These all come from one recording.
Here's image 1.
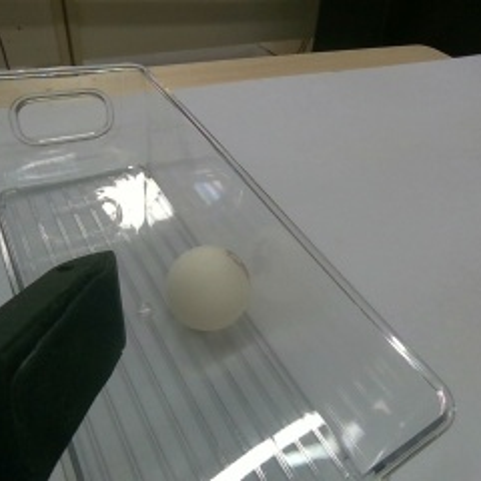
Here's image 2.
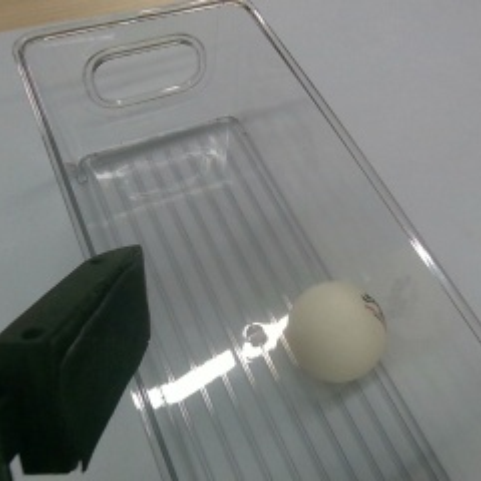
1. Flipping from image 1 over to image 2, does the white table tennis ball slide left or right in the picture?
Right
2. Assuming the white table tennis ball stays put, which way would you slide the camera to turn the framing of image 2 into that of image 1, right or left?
Right
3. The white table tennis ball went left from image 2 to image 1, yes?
Yes
